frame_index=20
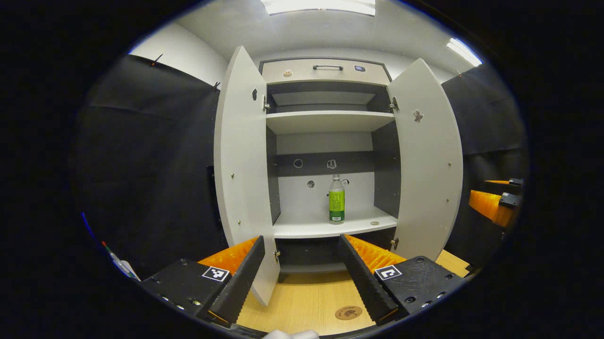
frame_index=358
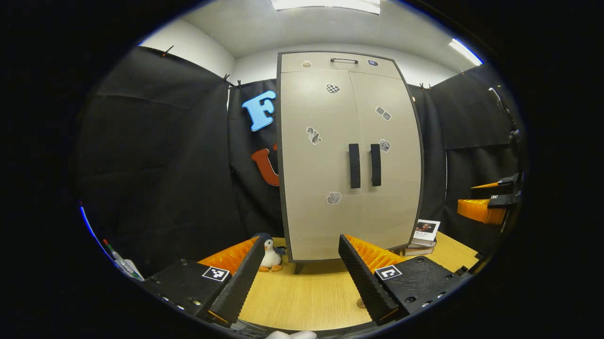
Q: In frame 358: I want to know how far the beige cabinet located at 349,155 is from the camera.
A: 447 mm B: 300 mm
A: A
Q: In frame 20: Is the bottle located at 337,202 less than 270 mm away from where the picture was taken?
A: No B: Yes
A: A
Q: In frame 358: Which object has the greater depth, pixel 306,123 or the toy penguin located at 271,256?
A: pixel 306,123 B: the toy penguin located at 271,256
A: B
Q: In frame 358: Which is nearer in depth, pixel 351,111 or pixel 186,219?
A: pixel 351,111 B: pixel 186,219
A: A
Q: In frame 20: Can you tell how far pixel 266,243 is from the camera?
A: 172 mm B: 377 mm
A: B
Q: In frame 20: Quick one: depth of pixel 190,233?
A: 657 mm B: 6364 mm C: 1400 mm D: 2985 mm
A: A
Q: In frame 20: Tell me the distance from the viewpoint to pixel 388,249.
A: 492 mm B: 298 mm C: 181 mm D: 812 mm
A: A
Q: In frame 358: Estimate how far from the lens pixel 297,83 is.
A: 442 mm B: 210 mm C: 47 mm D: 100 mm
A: A
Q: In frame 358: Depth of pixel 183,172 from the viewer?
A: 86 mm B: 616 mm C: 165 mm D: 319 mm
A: B
